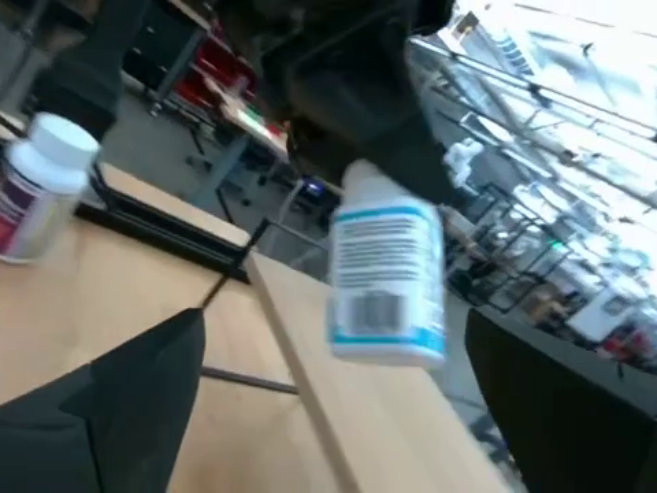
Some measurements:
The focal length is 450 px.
depth of the shelf board near (x=311, y=377) ... 11.3 in
distance camera to the surface at (x=59, y=199) ... 14.2 in
point-to-point distance the shelf board near (x=311, y=377)–the surface at (x=25, y=351) ... 8.8 in
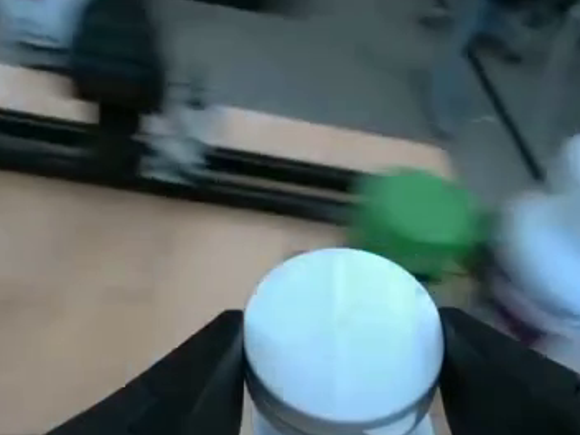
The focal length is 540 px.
depth of the surface at (x=467, y=140) ... 96.4 in
distance camera to the white-capped bottle near (x=345, y=371) ... 3.5 in
point-to-point distance the surface at (x=467, y=140)–the white-capped bottle near (x=345, y=371) ... 99.1 in
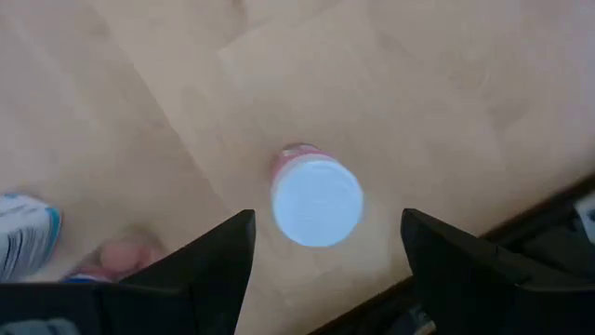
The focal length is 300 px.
depth of the pink-labelled bottle near (x=315, y=197) ... 5.0 in
distance camera to the surface at (x=33, y=263) ... 7.2 in
point-to-point distance the surface at (x=578, y=58)–the pink-labelled bottle near (x=315, y=197) ... 9.2 in
